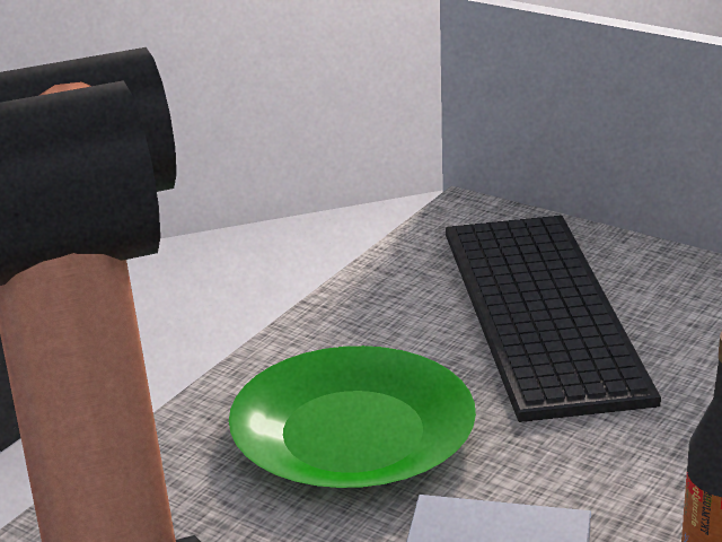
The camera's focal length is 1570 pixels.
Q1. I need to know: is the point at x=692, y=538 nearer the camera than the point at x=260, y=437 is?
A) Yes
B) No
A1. A

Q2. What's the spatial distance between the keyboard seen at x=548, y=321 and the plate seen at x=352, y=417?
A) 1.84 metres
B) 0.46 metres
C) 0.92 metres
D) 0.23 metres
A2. D

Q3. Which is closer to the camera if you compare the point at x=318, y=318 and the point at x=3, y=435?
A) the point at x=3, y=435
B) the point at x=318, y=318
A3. B

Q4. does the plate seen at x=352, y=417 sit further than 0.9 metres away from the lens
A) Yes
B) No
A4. A

